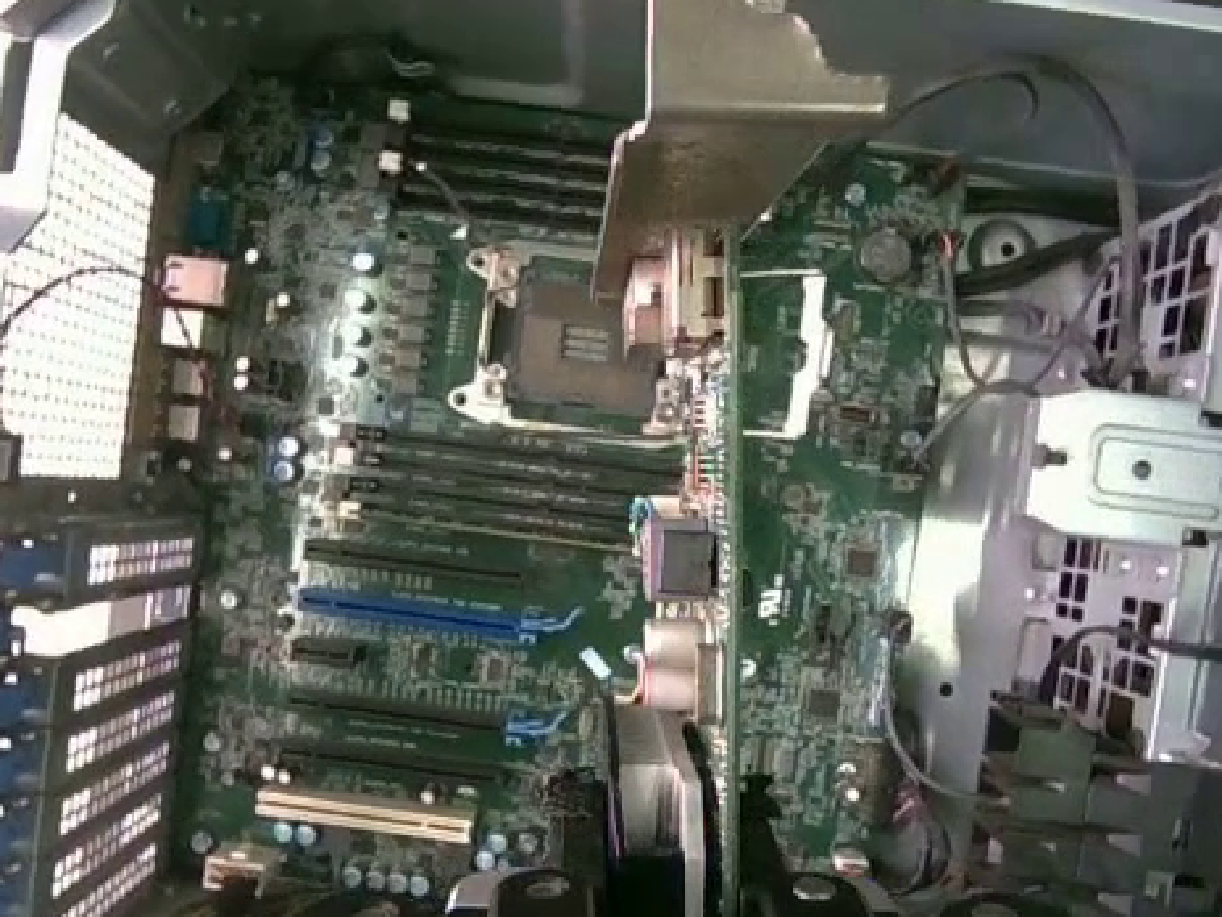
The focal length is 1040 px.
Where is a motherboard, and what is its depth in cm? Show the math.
Position in the image: (525, 523)
Edges: (194, 480), (915, 521)
Span in the image = sqrt((915 - 194)**2 + (521 - 480)**2) = 722 px
True span ~ 29.1 cm
Distance from the camera = focal length * true span / span in the image = 1040 * 29.1 / 722 = 41.9 cm
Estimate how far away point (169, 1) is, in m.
0.312
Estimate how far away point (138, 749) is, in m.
0.380
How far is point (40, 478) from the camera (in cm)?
32.6
